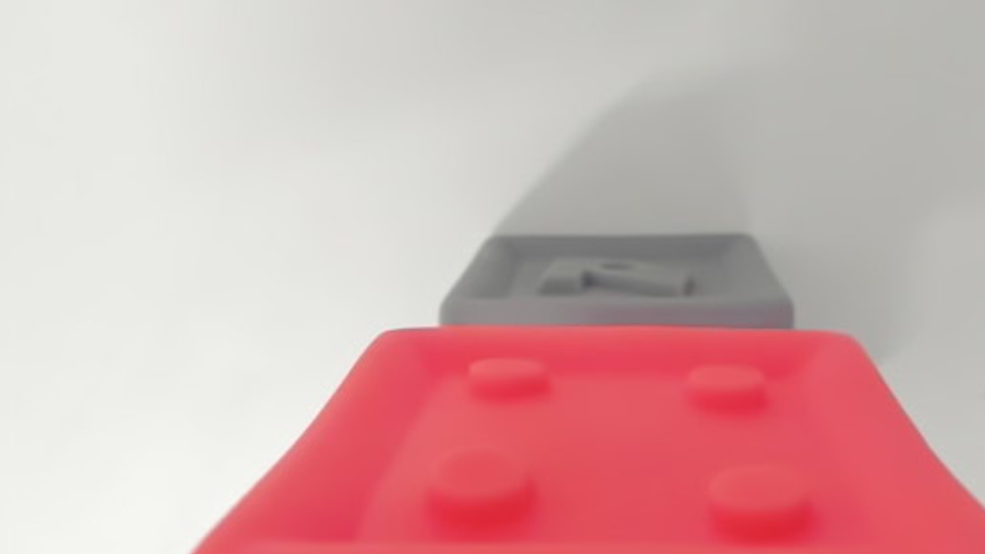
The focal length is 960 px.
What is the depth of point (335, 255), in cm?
19.8
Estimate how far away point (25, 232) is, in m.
0.197
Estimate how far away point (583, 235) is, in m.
0.196
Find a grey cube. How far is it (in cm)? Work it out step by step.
Pixel: (693, 279)
Endpoints: (461, 277), (778, 281)
Span in pixels = √((778 − 461)² + (281 − 277)²) = 317 px
Actual span ≈ 5.4 cm
Distance from the camera = focal length × actual span / span in pixels = 960 × 5.4 / 317 = 16.4 cm
